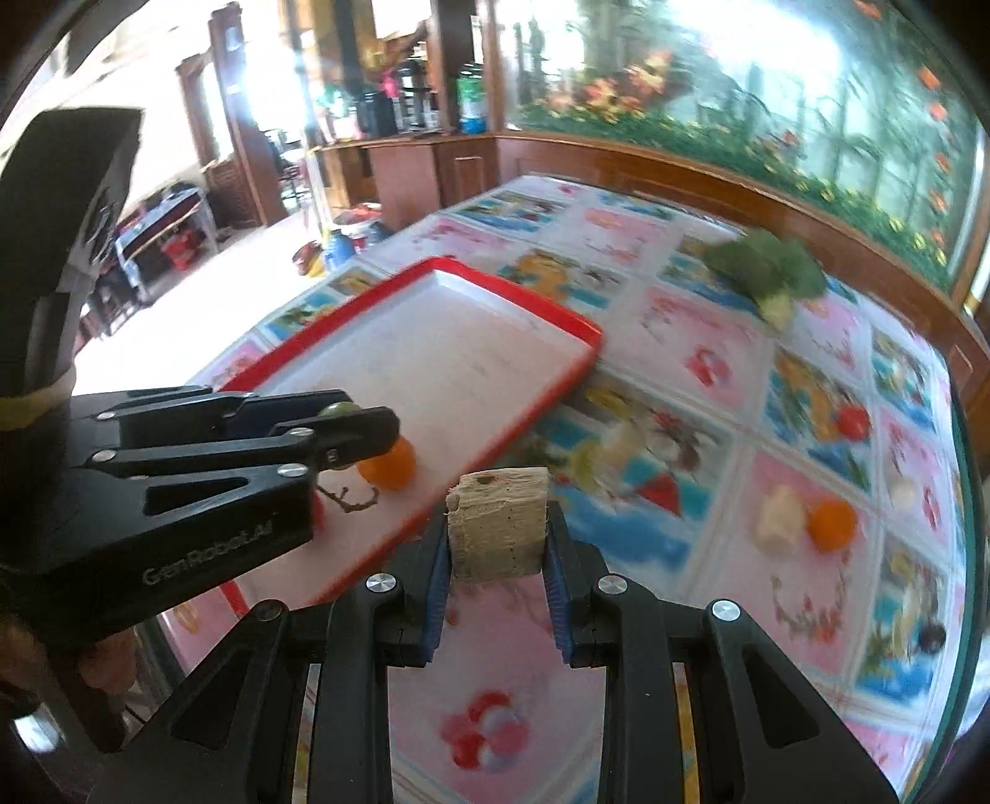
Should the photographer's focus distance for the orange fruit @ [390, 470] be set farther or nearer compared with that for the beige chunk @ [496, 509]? farther
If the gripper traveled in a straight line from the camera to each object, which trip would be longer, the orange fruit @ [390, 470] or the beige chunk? the orange fruit
